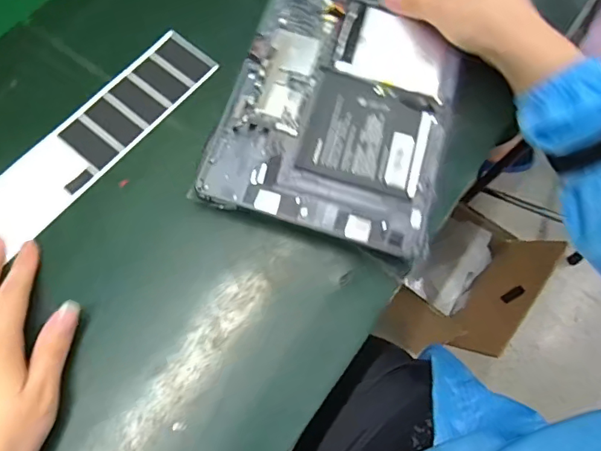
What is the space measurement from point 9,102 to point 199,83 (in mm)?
154

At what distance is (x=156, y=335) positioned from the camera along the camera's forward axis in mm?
333

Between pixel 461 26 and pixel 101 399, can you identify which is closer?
pixel 101 399

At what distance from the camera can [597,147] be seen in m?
0.361

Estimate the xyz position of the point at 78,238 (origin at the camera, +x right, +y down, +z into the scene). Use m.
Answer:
(-0.161, 0.009, 0.335)

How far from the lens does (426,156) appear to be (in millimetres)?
368

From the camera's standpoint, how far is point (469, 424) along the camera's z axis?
0.445m

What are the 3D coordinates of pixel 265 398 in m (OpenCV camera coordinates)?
(-0.025, 0.119, 0.330)

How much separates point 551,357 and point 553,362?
12 mm

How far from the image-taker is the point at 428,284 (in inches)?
41.97

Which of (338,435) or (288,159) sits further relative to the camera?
(338,435)

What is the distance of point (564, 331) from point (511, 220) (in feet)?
0.892

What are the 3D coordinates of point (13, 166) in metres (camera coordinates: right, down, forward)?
(-0.224, -0.046, 0.354)

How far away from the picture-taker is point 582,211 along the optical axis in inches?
15.43

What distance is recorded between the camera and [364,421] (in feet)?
1.524

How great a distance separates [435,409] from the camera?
0.463m

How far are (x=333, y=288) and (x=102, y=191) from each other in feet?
0.614

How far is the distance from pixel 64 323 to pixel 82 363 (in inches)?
1.35

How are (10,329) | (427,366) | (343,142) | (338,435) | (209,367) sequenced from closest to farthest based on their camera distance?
(10,329) < (209,367) < (343,142) < (338,435) < (427,366)

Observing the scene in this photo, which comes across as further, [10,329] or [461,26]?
[461,26]

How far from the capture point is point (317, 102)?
377 millimetres

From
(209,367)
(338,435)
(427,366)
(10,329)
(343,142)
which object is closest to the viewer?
(10,329)

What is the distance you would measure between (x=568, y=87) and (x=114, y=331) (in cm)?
36.9
